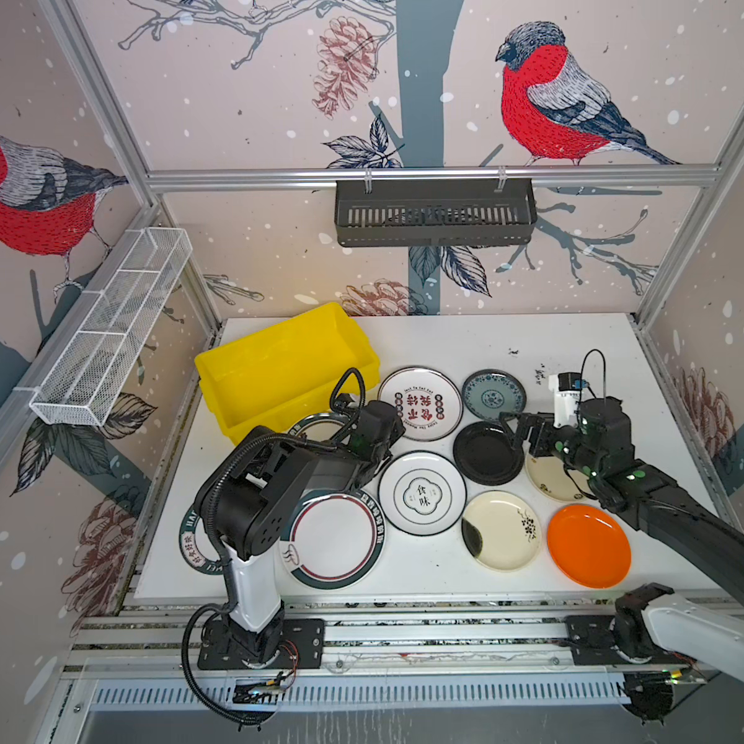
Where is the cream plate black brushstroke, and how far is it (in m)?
(501, 531), 0.866 m
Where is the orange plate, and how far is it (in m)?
(591, 546), 0.839 m
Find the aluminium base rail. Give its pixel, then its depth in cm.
(129, 656), 74.0 cm
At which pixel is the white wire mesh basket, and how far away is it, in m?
(131, 289), 0.873 m
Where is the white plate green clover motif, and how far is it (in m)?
(421, 494), 0.912 m
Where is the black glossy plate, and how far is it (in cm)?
(482, 454), 96.8 cm
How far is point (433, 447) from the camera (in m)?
0.987
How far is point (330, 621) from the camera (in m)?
0.779
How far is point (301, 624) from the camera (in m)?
0.761
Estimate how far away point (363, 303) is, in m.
1.259
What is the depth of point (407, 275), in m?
1.197
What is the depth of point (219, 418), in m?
0.938
